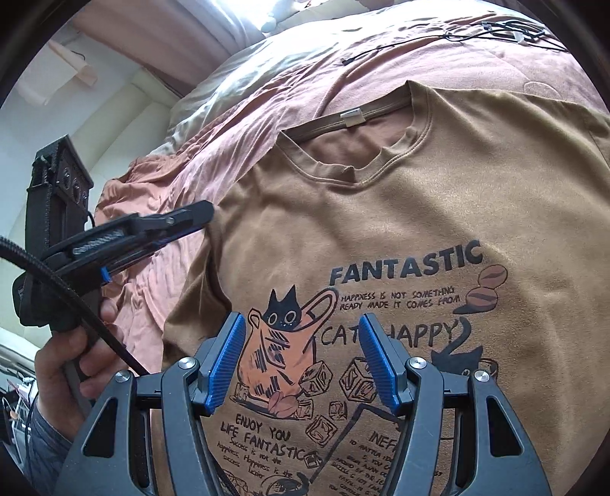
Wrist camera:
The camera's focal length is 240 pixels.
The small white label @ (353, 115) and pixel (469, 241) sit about 0.21 m from each other.
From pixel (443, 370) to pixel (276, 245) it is 0.19 m.
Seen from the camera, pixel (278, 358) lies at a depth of 0.18 m.
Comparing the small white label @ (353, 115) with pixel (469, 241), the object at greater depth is the small white label @ (353, 115).
